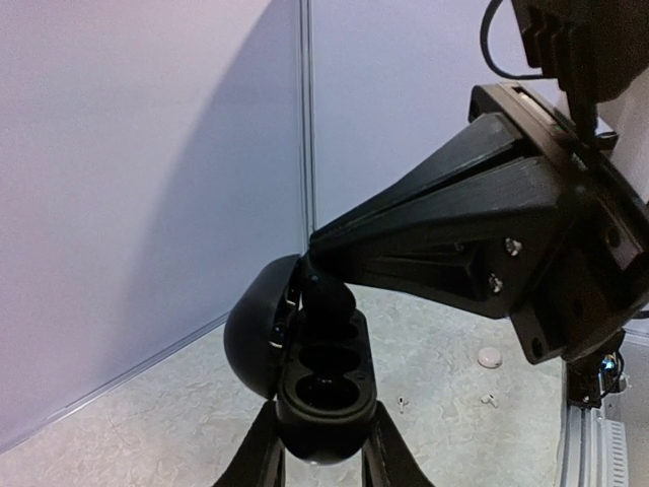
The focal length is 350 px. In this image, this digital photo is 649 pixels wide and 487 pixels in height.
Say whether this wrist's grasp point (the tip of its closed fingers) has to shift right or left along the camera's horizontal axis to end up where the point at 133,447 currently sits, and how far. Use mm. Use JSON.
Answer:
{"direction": "left", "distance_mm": 286}

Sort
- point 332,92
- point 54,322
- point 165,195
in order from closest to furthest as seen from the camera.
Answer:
point 54,322
point 165,195
point 332,92

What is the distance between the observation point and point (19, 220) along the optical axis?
15.12 inches

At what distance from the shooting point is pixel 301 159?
3.147 feet

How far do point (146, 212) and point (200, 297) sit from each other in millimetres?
238

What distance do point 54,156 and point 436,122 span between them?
0.77 meters

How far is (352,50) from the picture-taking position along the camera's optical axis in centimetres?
80.0

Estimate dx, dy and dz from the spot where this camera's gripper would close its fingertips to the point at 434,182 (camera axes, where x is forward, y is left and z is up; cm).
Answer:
(0.6, -3.3, 6.9)

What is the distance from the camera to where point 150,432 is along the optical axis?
43.9 centimetres

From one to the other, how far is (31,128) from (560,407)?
959 millimetres

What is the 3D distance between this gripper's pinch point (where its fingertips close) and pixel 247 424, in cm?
46.4

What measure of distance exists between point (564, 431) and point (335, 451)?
0.57 meters

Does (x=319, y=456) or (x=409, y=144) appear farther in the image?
(x=409, y=144)

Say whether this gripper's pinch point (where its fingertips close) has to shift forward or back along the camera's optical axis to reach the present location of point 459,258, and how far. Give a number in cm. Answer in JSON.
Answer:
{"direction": "forward", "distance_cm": 3.3}

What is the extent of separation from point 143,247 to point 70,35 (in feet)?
1.32

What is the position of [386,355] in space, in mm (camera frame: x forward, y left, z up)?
(632, -126, -226)

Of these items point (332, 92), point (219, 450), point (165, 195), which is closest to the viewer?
point (219, 450)

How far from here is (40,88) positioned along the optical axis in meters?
0.37

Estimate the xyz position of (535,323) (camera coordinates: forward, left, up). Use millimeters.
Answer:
(104, -76, -30)

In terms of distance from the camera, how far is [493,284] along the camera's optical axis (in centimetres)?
11.1

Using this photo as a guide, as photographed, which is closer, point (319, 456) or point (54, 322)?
point (319, 456)

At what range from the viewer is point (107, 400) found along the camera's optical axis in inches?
19.31

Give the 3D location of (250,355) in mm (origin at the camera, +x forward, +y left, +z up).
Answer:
(80, 17, -29)

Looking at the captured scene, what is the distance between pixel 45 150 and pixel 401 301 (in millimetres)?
800

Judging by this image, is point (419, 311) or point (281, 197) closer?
point (419, 311)

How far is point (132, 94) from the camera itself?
50.9 cm

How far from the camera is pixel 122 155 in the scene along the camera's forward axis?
20.48 inches
